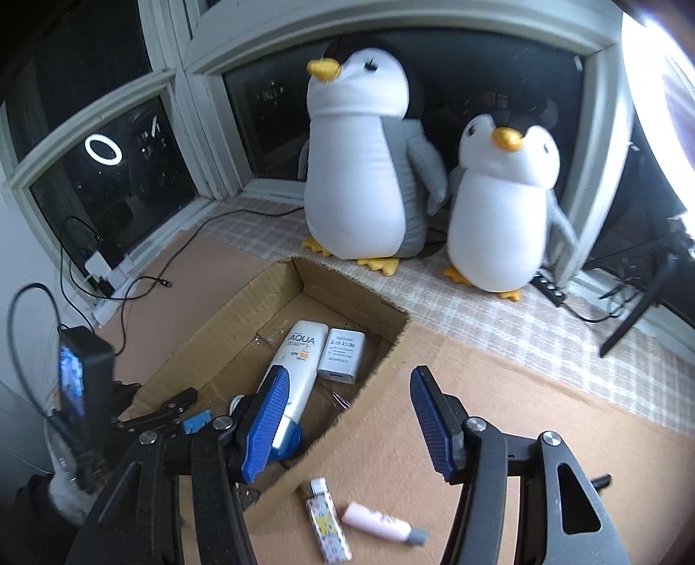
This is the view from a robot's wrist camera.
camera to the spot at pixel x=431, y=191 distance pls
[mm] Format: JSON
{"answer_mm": 274}
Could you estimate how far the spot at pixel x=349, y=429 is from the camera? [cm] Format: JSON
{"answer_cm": 21.7}
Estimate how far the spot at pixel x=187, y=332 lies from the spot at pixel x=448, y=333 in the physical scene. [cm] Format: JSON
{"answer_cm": 34.4}
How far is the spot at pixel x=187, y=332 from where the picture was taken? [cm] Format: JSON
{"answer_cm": 33.2}
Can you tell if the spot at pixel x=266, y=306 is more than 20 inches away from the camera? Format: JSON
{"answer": false}
